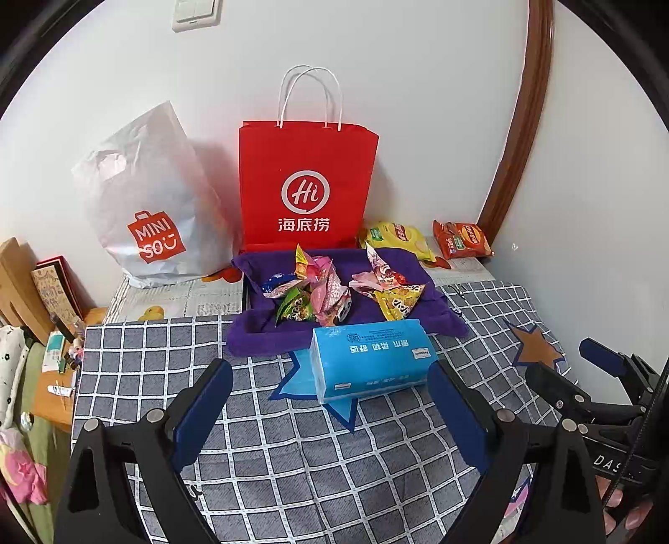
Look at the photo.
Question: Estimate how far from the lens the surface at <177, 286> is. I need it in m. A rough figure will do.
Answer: 0.43m

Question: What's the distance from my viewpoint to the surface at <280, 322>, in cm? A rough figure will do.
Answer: 39cm

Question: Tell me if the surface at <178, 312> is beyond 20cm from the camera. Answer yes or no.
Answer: yes

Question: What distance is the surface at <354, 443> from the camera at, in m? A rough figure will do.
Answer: 0.26m

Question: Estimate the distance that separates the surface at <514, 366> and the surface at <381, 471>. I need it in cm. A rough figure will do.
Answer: 31cm

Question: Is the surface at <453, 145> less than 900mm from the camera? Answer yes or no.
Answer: yes

